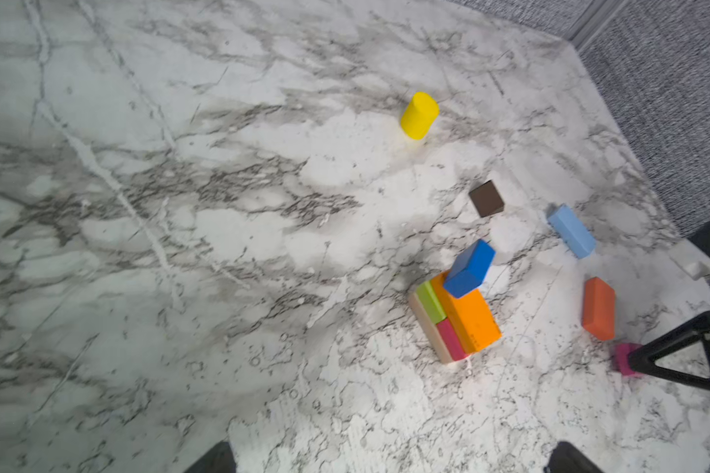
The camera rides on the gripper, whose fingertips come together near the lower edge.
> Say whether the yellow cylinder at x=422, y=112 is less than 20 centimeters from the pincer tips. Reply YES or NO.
NO
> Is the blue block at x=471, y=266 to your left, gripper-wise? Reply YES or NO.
NO
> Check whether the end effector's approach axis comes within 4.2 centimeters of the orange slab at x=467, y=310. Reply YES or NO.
NO
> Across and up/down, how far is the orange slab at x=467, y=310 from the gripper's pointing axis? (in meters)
0.057 right / 0.041 down
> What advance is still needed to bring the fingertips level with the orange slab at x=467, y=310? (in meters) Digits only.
0.138
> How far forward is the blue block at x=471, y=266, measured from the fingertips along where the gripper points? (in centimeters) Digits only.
13.0
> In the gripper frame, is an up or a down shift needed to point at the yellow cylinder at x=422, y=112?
up
